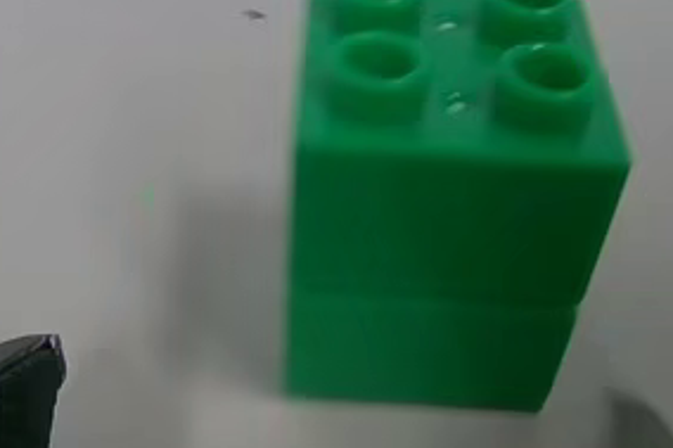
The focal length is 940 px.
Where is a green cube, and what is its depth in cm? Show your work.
Location: (453, 216)
Opposite edges: (293, 176), (620, 197)
Span in pixels = sqrt((620 - 293)^2 + (197 - 176)^2) = 328 px
Physical span: about 3.2 cm
Distance from the camera = focal length * physical span / span in pixels = 940 * 3.2 / 328 = 9.2 cm
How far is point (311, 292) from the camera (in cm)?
10.4
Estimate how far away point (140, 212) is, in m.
0.137
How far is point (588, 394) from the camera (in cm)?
11.6
